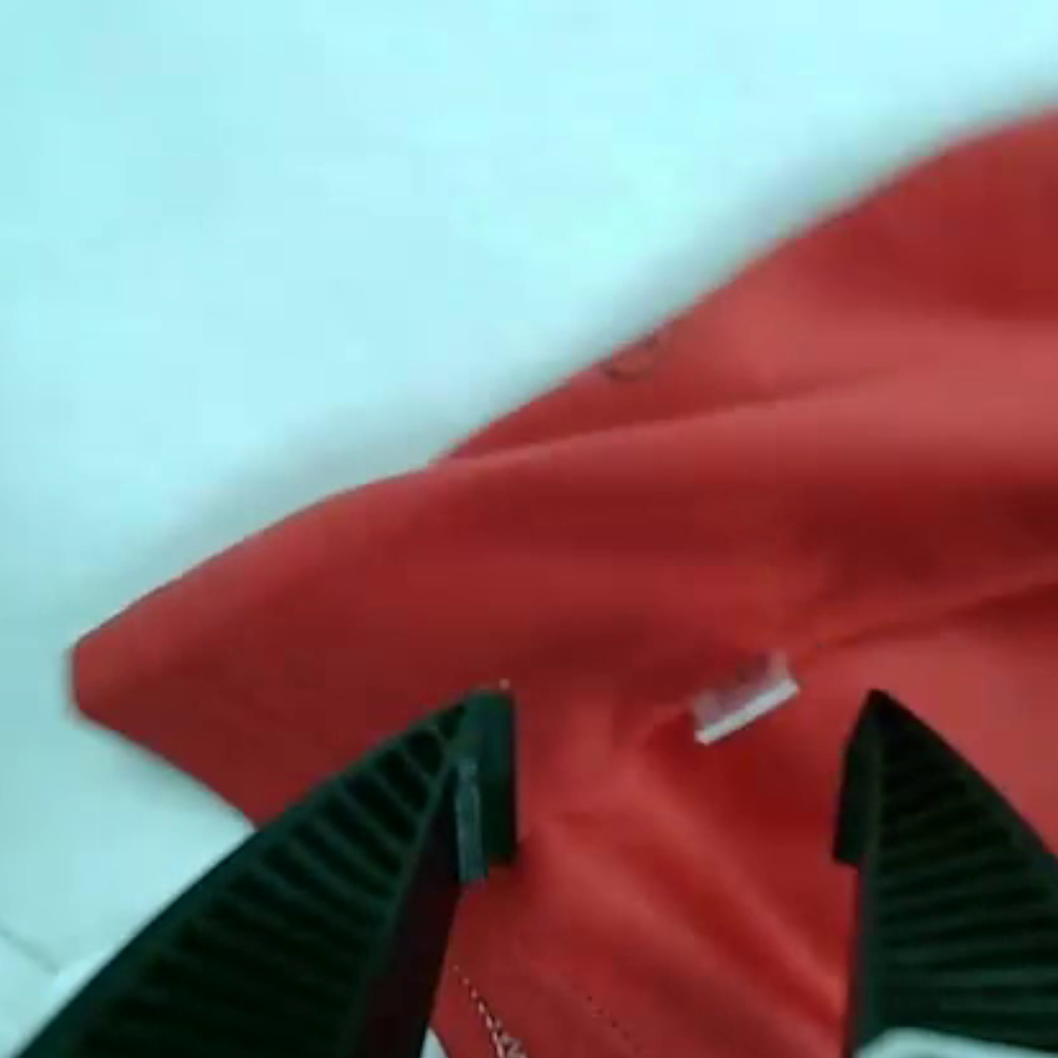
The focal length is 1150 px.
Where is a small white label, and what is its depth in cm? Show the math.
Location: (728, 708)
Edge pixels: (698, 724), (787, 673)
Apparent size = √((787 - 698)² + (724 - 673)²) = 103 px
True size ≈ 1.6 cm
Depth = focal length · true size / apparent size = 1150 · 1.6 / 103 = 17.9 cm
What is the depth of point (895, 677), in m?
0.178
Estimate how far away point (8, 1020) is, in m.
0.205
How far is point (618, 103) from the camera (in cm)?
17.1
